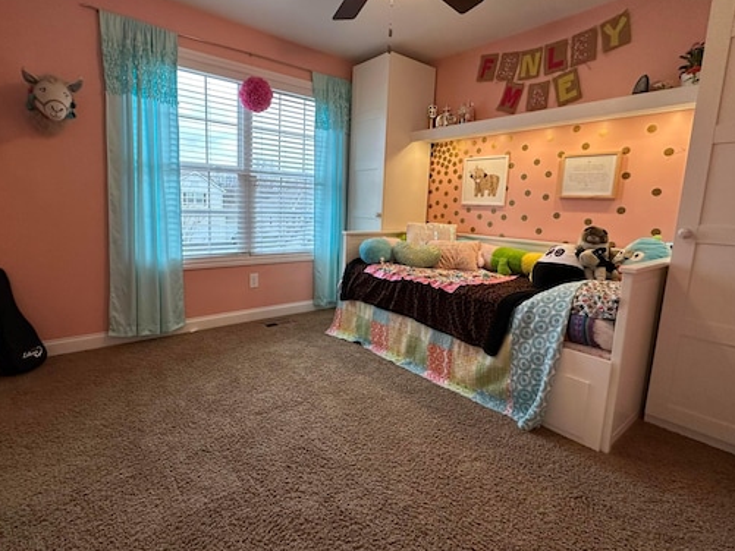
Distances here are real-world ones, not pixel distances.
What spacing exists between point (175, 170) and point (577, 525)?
2.93 m

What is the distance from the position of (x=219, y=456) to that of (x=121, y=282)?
1.65 m

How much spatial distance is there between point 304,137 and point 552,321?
254cm

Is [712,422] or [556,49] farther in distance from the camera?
[556,49]

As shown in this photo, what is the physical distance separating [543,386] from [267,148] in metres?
2.65

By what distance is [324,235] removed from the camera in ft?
12.0

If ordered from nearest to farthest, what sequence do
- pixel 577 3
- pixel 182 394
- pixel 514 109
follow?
pixel 182 394, pixel 577 3, pixel 514 109

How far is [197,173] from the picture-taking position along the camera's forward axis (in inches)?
114

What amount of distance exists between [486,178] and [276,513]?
2840 mm

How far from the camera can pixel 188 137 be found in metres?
2.78

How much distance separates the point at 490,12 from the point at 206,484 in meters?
3.19

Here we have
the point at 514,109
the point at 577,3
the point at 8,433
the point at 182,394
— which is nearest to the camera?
the point at 8,433

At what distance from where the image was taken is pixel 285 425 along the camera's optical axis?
182 cm

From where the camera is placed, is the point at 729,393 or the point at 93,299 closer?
the point at 729,393

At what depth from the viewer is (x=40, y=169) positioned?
223 cm

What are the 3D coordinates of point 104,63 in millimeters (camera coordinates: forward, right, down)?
(2324, -1686, -1361)

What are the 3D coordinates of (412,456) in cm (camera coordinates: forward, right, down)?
(167, 18, 75)

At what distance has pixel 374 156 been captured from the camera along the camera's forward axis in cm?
342

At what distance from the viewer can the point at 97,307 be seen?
256 cm

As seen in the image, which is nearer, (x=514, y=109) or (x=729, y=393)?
(x=729, y=393)

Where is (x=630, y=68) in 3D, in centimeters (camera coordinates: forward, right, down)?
(250, 165, -132)

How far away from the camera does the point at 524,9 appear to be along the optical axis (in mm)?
2597

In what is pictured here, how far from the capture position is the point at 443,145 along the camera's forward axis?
3.58 meters
